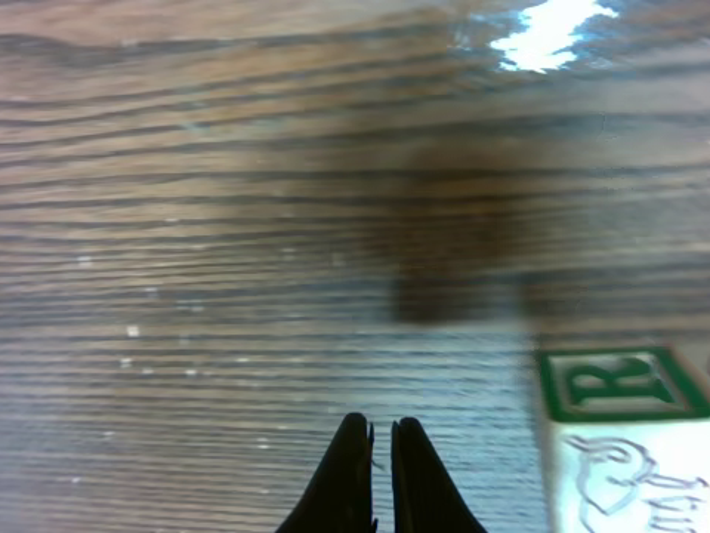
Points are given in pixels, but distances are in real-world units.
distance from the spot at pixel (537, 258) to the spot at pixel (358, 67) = 0.059 m
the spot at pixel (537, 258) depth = 0.107 m
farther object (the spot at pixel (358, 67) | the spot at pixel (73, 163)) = The spot at pixel (73, 163)
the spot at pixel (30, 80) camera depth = 0.125 m
